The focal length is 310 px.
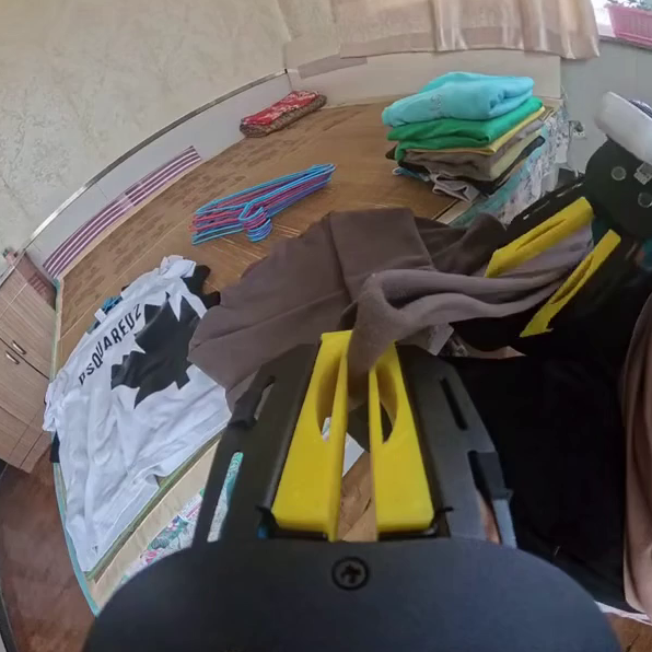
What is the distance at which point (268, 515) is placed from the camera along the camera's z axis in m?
0.064

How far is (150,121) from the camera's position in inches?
64.04

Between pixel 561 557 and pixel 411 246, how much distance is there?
49.8 cm

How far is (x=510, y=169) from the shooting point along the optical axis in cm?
60.0

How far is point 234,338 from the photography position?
510 millimetres

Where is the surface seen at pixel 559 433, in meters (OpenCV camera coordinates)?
(0.205, 0.097, 0.215)

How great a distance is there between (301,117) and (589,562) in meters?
2.435

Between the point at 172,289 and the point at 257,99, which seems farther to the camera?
the point at 257,99

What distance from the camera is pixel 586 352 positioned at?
260 mm

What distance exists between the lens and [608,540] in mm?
136

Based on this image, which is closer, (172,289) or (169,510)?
(169,510)

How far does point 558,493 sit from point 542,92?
5.735 ft

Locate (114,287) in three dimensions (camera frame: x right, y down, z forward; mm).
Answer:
(-844, -153, 1076)

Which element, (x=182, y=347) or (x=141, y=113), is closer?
(x=182, y=347)

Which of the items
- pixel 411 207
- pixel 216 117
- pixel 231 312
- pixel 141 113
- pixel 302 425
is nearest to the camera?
pixel 302 425

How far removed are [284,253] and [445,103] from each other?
18.04 inches

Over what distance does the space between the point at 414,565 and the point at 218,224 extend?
99.0cm

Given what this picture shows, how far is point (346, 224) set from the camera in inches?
24.62

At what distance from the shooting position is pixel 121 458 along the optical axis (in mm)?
478

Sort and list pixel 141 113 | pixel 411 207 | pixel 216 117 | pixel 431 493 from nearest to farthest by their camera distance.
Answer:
pixel 431 493 → pixel 411 207 → pixel 141 113 → pixel 216 117

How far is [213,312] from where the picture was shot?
1.855 ft

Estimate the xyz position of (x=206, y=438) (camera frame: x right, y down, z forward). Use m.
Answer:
(-0.190, 0.172, 0.450)
